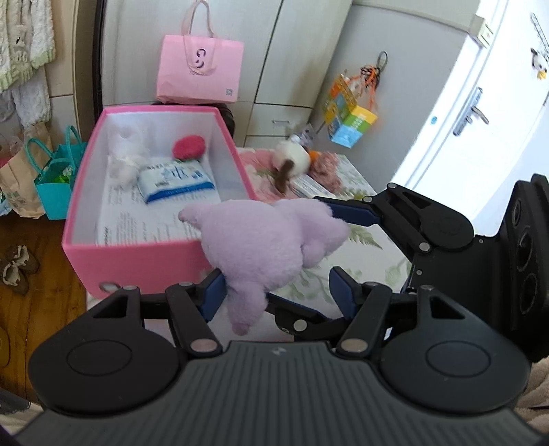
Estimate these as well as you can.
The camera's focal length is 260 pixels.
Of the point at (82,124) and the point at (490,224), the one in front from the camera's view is the point at (82,124).
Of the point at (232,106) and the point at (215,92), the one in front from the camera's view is the point at (215,92).
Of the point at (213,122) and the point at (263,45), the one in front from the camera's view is the point at (213,122).
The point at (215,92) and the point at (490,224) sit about 171.1 cm from each other.
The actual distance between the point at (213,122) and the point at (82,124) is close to 102.0 cm.
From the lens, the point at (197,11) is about 71.9 cm away.
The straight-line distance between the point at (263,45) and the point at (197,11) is 33.2 cm.
